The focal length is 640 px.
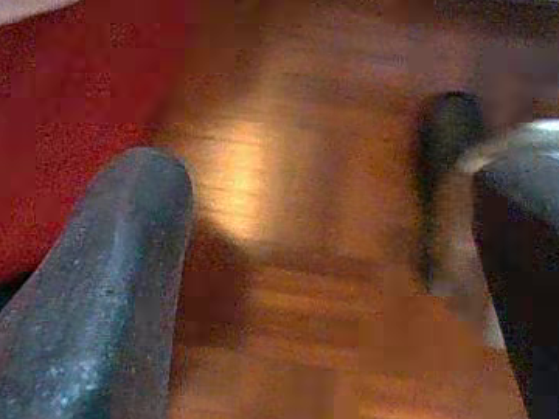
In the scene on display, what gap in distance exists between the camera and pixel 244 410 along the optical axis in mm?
693

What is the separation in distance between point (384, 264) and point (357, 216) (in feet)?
0.188

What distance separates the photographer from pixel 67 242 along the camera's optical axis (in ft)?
0.230

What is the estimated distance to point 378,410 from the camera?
0.683 meters

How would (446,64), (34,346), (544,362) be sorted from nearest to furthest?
(34,346), (544,362), (446,64)

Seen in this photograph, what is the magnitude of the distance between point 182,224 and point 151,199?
10 millimetres

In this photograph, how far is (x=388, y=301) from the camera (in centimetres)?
65.7

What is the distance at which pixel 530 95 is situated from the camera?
0.604 metres

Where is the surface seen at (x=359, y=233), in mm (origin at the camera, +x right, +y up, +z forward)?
(81, -24, 645)

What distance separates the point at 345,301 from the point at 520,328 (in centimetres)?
58.1

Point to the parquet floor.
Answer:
[300, 365]

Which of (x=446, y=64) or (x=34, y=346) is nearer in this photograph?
(x=34, y=346)

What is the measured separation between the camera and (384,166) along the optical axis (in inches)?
24.87

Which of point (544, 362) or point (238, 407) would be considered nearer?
point (544, 362)

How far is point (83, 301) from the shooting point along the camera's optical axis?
6.3cm

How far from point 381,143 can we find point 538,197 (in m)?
0.555

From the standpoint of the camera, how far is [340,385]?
68.0 centimetres

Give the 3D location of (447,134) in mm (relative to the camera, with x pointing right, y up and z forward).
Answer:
(159, 71, 583)
